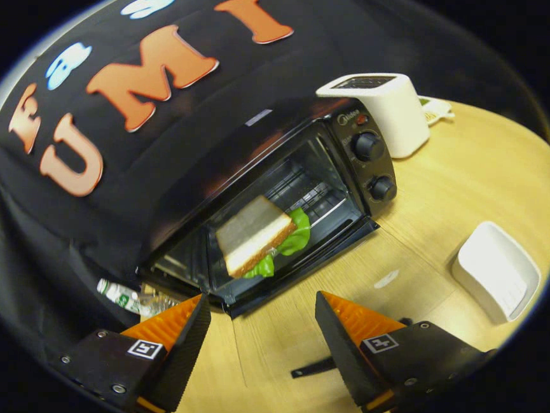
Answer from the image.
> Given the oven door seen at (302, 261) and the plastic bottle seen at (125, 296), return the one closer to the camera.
Going with the oven door.
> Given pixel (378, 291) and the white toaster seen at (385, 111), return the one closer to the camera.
Going with pixel (378, 291).
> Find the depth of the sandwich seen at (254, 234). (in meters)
That's 0.237 meters.
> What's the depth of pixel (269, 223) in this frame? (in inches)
Estimated at 9.3 inches.
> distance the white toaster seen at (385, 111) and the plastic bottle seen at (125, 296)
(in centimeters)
The distance is about 60.8 centimeters.
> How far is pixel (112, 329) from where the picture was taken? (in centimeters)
It's roughly 49.7 centimeters from the lens.
